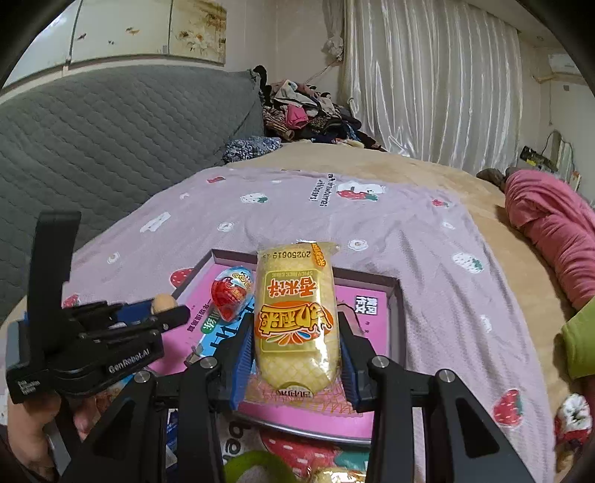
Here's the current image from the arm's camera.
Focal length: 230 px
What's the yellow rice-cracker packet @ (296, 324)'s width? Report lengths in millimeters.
37 mm
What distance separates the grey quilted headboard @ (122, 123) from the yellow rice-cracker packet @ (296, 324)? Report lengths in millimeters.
879 mm
